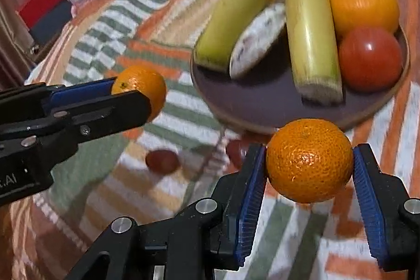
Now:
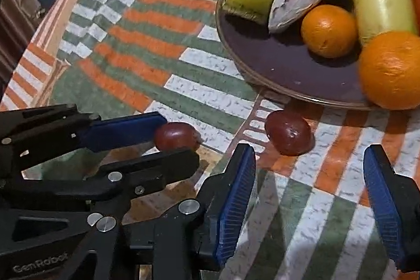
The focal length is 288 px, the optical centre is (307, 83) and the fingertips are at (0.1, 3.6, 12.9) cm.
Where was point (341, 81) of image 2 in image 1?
[284, 114]
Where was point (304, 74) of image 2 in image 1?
[257, 109]
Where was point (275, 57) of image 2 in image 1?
[235, 96]
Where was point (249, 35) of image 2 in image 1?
[215, 80]
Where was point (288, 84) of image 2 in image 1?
[245, 117]
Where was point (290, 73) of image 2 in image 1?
[246, 108]
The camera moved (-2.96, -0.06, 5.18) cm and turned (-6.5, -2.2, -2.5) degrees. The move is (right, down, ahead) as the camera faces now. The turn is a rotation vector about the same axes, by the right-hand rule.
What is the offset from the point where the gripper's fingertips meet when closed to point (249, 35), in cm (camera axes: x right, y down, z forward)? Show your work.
Same point in image 1: (215, 80)
Lens distortion: too large to triangulate
Estimated depth ≈ 18.7 cm
Right of the camera = (x − centre x) × depth / focal length = (249 − 307) × 18.7 / 288 = -3.8 cm
Down from the camera = (y − centre y) × depth / focal length = (35 − 83) × 18.7 / 288 = -3.1 cm
Offset = (right, down, depth) − fingertips = (-3.8, -3.1, 18.7) − (0.1, 3.6, 12.9) = (-3.9, -6.7, 5.8) cm
Between the fingers? no
